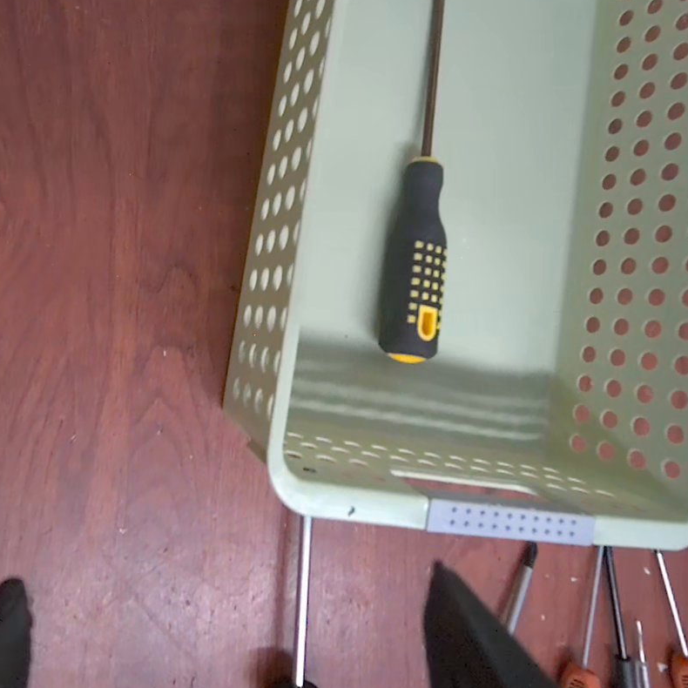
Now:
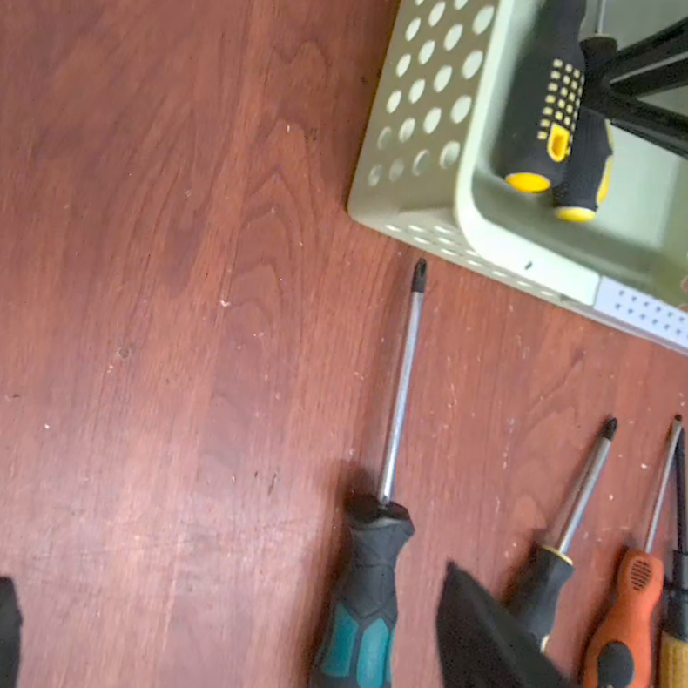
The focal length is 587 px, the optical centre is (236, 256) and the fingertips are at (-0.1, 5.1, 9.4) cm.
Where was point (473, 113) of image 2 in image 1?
[280, 369]
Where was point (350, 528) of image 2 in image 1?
out of view
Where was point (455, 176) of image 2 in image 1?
[268, 436]
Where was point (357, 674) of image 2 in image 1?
out of view
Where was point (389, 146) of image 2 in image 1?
[244, 367]
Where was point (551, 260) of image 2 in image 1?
[374, 499]
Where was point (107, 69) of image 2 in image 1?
out of view
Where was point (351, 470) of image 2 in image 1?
[270, 655]
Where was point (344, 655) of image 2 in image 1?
out of view
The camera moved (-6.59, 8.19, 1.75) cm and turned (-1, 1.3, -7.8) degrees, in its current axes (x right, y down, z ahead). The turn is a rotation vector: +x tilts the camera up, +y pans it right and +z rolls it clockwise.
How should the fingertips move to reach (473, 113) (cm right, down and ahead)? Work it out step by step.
In image 1: (280, 369)
Lens distortion: small
Without the rotation = (280, 369) rotated by (1, -1.3, 7.8) degrees = (252, 362)
Shift in y = 362 − 113 = 249 px
Pixels from centre = 362 − 256 = 106 px
Depth = (focal length × move down − pixels from centre × move ahead) ÷ shift = (587 × 8.19 − 106 × 1.75) ÷ 249 = (4807.53 − 185.5) ÷ 249 = 4622.03 ÷ 249 = 18.6 cm
Right of the camera ≈ 7.5 cm
Down from the camera ≈ -4.2 cm
From the fingertips = (right, down, depth) − fingertips = (7.5, -4.2, 18.6) − (-0.1, 5.1, 9.4) = (7.6, -9.3, 9.2) cm
Between the fingers? no
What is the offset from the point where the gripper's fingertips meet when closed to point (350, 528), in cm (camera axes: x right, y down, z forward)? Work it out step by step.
In image 1: out of view, so can't triangulate
Depth by eye ≈ 25.3 cm
Right of the camera ≈ 4.9 cm
Down from the camera ≈ 10.9 cm
From the fingertips = (right, down, depth) − fingertips = (4.9, 10.9, 25.3) − (-0.1, 5.1, 9.4) = (5.0, 5.8, 15.9) cm
Between the fingers? no
